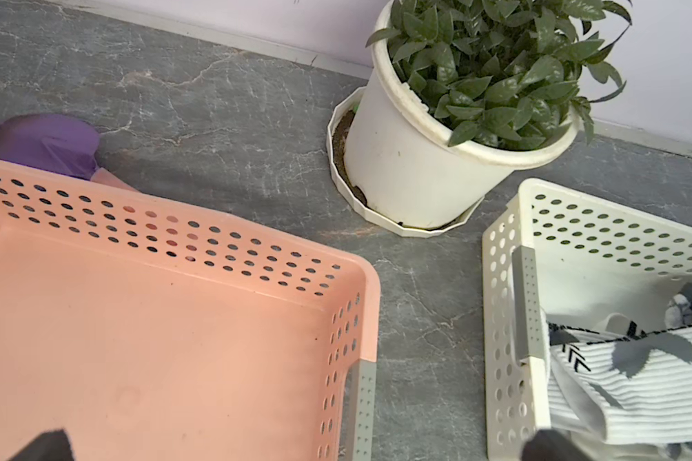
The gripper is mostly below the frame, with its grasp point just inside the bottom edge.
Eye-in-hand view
Prompt: remaining fingertip advance to the pink basket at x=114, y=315? A rough figure will do.
Response: around 21 cm

Prompt: In the left-right direction, how far is the plant pot at x=422, y=180 from the fingers? A rough figure will do.
Response: 11 cm right

Prompt: Forward distance along the gripper's axis, fingertips to the plant pot at x=422, y=180? A rough figure will do.
Response: around 27 cm

Prompt: How far left/right must the TCP travel to sit in line with the pink basket? A rough figure will do.
Response: 13 cm left

